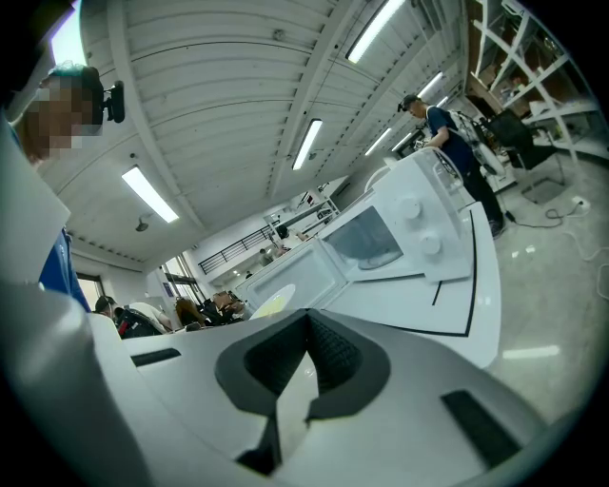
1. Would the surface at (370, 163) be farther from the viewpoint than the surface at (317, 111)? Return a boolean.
True
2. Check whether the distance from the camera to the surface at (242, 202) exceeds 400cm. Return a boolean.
False
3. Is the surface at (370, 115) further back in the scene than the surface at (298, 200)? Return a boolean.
False
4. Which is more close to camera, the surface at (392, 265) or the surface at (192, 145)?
The surface at (392, 265).
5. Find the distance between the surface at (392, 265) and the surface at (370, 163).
Approximately 475cm.
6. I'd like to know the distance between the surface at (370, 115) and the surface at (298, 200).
Approximately 282cm.
